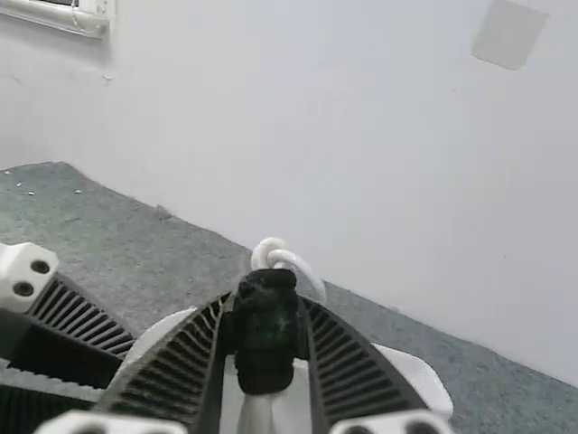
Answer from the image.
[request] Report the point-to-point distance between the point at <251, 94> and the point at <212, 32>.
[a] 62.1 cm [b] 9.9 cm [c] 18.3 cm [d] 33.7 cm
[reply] [b] 9.9 cm
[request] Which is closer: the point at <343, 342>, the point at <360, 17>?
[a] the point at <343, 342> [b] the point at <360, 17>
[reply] [a] the point at <343, 342>
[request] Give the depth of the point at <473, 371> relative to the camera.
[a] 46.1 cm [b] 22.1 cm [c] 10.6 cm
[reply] [a] 46.1 cm
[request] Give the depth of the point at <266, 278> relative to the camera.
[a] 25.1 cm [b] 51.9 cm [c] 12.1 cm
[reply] [c] 12.1 cm
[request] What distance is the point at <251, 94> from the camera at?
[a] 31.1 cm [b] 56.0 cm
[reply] [b] 56.0 cm
